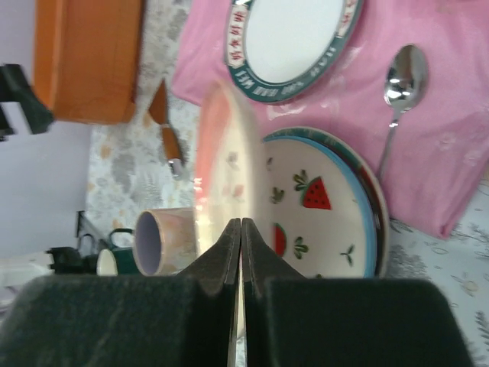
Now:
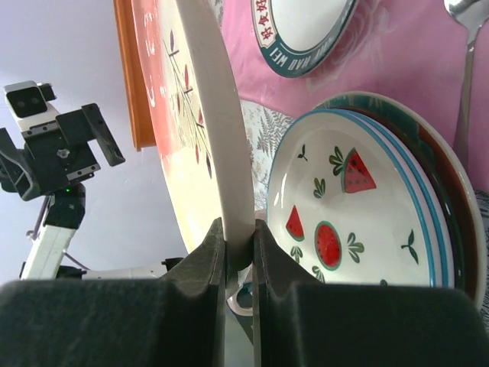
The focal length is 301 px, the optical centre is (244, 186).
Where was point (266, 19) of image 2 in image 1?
[237, 43]
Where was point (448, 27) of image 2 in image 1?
[383, 106]
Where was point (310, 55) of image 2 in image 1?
[277, 88]
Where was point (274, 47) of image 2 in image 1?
[241, 69]
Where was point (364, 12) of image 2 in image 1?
[327, 74]
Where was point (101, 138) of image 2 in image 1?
[34, 103]
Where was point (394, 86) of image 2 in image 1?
[342, 133]
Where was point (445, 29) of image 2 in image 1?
[382, 106]
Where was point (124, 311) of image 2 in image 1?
on the gripper
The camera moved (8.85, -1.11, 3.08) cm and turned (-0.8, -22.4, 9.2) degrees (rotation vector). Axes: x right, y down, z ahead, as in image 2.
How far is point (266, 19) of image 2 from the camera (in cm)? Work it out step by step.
In image 1: (237, 43)
Lens distortion: small
Without the rotation = (237, 43) rotated by (0.8, 22.4, -9.2) degrees = (334, 23)
Parallax in x = 334 - 266 = 68 px
Pixels from centre = 334 - 244 = 90 px
Depth = (focal length * move right - pixels from centre * move ahead) / parallax = (301 * 8.85 - 90 * 3.08) / 68 = (2663.85 - 277.2) / 68 = 2386.65 / 68 = 35.1 cm
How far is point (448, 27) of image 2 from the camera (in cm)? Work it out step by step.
In image 1: (383, 106)
Lens distortion: small
Without the rotation = (383, 106) rotated by (0.8, 22.4, -9.2) degrees = (547, 35)
Parallax in x = 547 - 448 = 99 px
Pixels from centre = 547 - 244 = 303 px
Depth = (focal length * move right - pixels from centre * move ahead) / parallax = (301 * 8.85 - 303 * 3.08) / 99 = (2663.85 - 933.24) / 99 = 1730.61 / 99 = 17.5 cm
